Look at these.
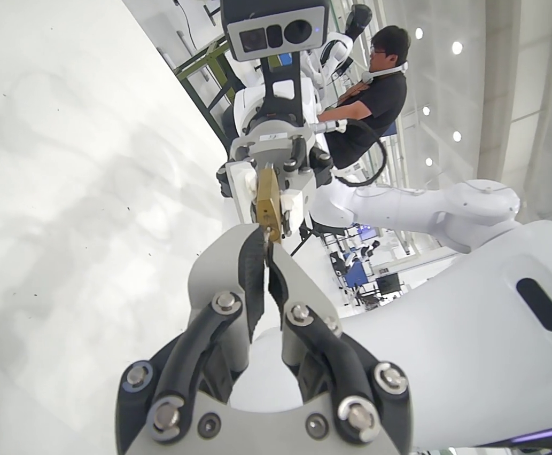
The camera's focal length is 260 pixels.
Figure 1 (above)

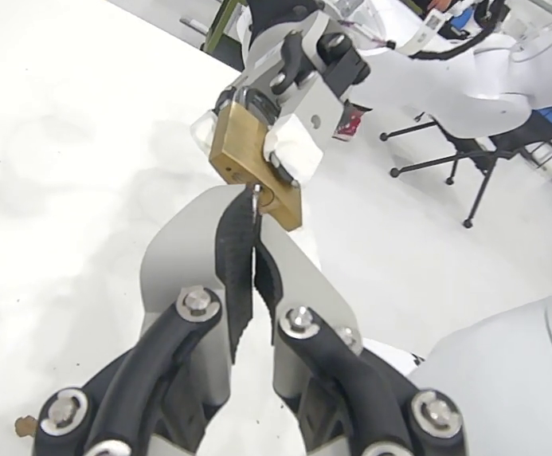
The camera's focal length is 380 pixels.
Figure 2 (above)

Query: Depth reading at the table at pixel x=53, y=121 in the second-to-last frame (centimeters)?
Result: 24.4 cm
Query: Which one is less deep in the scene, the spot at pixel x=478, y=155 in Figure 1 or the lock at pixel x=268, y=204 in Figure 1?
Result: the lock at pixel x=268, y=204 in Figure 1
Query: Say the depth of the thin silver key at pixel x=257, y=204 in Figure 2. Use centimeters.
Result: 13.1 cm
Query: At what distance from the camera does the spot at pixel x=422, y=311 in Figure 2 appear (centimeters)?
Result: 173.0 cm
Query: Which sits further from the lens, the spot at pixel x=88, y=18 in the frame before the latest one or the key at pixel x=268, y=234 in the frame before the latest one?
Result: the spot at pixel x=88, y=18 in the frame before the latest one
